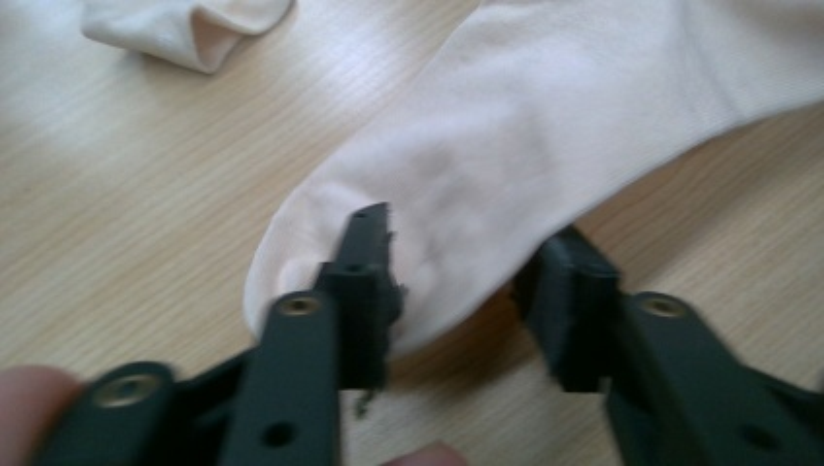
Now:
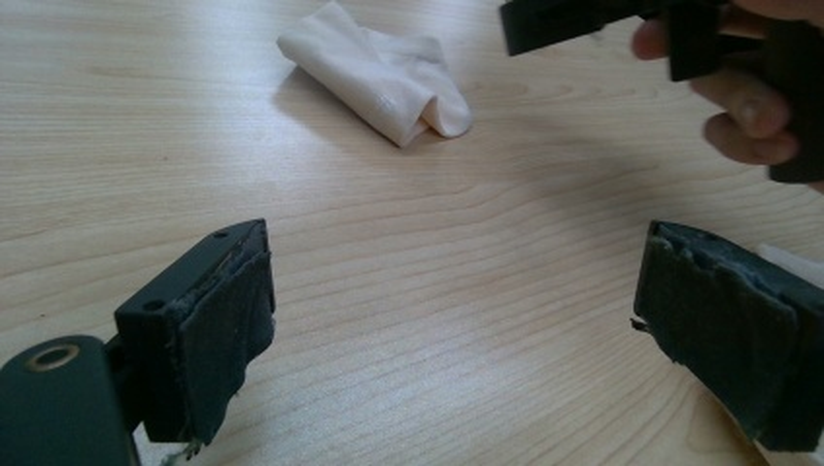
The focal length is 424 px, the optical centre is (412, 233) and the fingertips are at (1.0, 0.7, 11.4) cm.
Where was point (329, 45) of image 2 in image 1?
[115, 13]
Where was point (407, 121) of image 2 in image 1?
[187, 48]
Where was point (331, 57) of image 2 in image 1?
[116, 23]
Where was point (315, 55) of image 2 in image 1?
[106, 29]
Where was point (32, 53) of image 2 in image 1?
out of view
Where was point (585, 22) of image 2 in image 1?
out of view
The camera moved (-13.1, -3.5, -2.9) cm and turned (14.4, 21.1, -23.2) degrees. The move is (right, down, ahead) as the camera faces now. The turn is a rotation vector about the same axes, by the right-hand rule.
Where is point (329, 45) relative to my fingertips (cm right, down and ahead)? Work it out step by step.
In image 1: (115, 13)
Lens distortion: small
Corrected for the turn = (115, 13) rotated by (-14.4, -21.1, 23.2) degrees = (6, -62)
Parallax in x = 6 - 329 = -323 px
Pixels from centre = 6 - 412 = -406 px
Depth = (focal length · move right - pixels from centre · move ahead) / parallax = (424 · (-13.1) - (-406) · (-2.9)) / (-323) = (-5554.4 - 1177.4) / (-323) = -6731.8 / (-323) = 20.8 cm
Right of the camera = (x - centre x) · depth / focal length = (329 - 412) · 20.8 / 424 = -4.1 cm
Down from the camera = (y - centre y) · depth / focal length = (45 - 233) · 20.8 / 424 = -9.2 cm
From the fingertips = (right, down, depth) - fingertips = (-4.1, -9.2, 20.8) - (1.0, 0.7, 11.4) = (-5.1, -9.9, 9.4) cm
Between the fingers? no
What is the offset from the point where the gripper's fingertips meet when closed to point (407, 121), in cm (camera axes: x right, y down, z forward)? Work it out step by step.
In image 1: (187, 48)
Lens distortion: small
Corrected for the turn = (187, 48) rotated by (-14.4, -21.1, 23.2) degrees = (74, 16)
Parallax in x = 74 - 407 = -333 px
Pixels from centre = 74 - 412 = -338 px
Depth = (focal length · move right - pixels from centre · move ahead) / parallax = (424 · (-13.1) - (-338) · (-2.9)) / (-333) = (-5554.4 - 980.2) / (-333) = -6534.6 / (-333) = 19.6 cm
Right of the camera = (x - centre x) · depth / focal length = (407 - 412) · 19.6 / 424 = -0.2 cm
Down from the camera = (y - centre y) · depth / focal length = (121 - 233) · 19.6 / 424 = -5.2 cm
From the fingertips = (right, down, depth) - fingertips = (-0.2, -5.2, 19.6) - (1.0, 0.7, 11.4) = (-1.2, -5.9, 8.2) cm
Between the fingers? no
